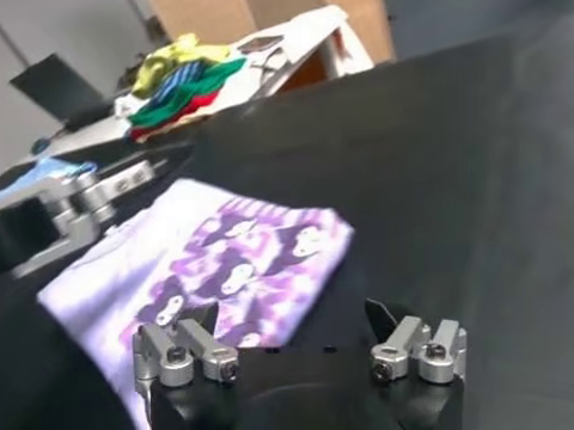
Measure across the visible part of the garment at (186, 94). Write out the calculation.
True size ~ 31.4 cm
Endpoints: (134, 126), (244, 59)
Size in the image = sqrt((244 - 134)**2 + (126 - 59)**2) = 129 px
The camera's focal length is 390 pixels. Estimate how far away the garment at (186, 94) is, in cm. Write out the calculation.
Distance from the camera = focal length * true size / size in the image = 390 * 31.4 / 129 = 94.9 cm
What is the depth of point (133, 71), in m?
3.632
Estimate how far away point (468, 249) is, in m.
0.256
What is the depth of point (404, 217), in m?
0.305
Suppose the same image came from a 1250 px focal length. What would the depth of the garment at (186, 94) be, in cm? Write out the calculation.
Distance from the camera = focal length * true size / size in the image = 1250 * 31.4 / 129 = 304.3 cm
